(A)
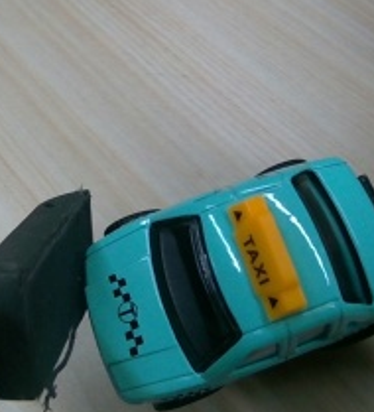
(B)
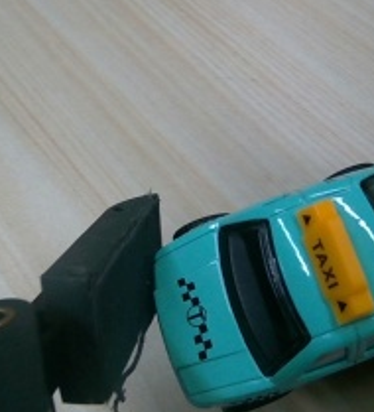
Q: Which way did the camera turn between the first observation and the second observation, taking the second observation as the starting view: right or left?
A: Right.
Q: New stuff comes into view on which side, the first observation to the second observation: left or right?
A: Left.
